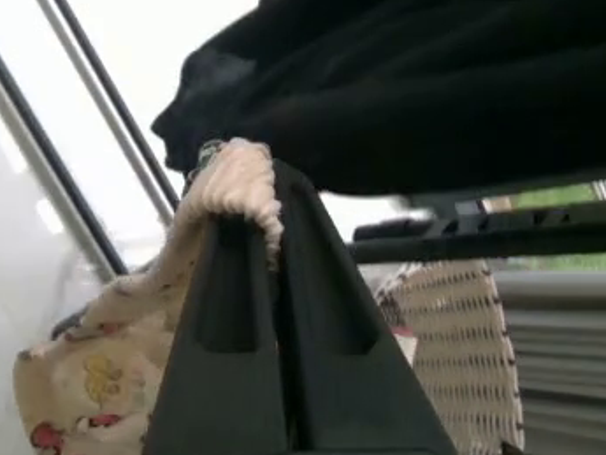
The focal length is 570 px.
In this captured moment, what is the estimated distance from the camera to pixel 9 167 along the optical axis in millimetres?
784

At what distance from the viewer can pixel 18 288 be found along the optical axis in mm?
781

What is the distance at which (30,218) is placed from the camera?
2.623ft

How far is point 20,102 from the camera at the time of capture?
79.2 cm

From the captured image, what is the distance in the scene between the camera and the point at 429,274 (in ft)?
2.745

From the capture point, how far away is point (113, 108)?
0.899m
